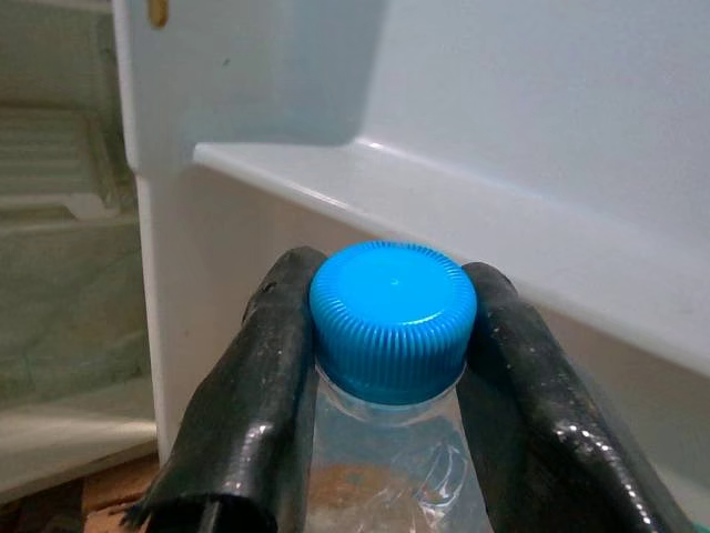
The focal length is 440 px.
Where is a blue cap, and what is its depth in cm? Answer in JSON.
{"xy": [393, 304], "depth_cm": 7.4}
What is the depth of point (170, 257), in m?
0.22
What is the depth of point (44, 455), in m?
0.41
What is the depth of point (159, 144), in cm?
18.4
